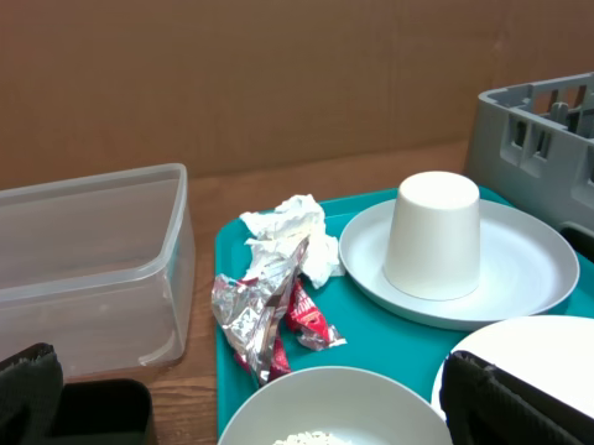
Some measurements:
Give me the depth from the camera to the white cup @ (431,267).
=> 12.1 inches.
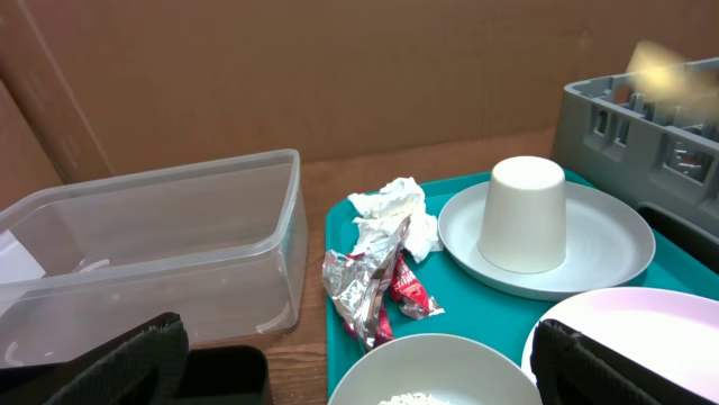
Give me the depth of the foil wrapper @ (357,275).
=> 11.5 inches.
